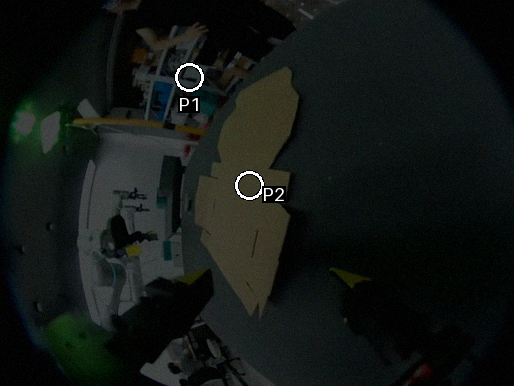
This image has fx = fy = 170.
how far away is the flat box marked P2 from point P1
The distance separating point P1 and the flat box marked P2 is roughly 2.77 m.
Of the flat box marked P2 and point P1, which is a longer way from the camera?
In terms of distance to the camera, between the flat box marked P2 and point P1 the larger belongs to point P1.
